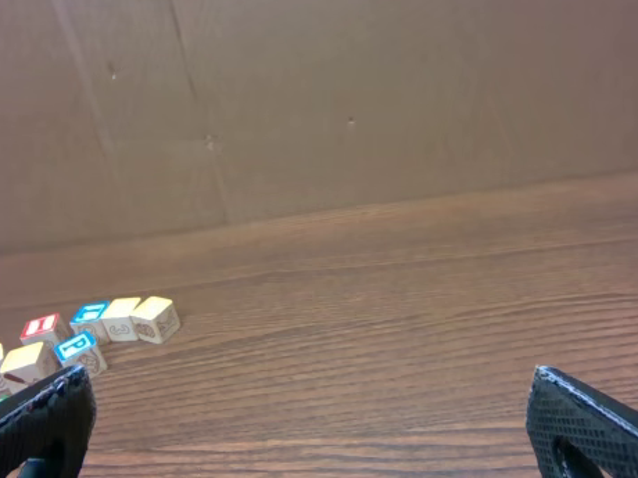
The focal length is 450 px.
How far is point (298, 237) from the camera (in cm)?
58.0
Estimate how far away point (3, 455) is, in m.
0.068
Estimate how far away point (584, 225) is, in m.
0.490
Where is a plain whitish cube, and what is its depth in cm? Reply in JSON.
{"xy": [156, 319], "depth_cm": 41.3}
